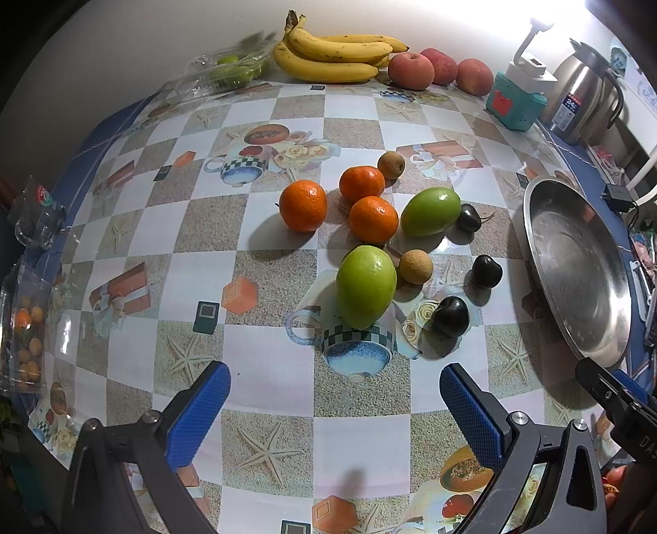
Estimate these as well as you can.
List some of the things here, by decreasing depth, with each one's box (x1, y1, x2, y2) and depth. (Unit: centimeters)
1. green jujube fruit: [400, 187, 461, 237], 17.6 cm
2. green jujube fruit: [336, 245, 397, 329], 15.2 cm

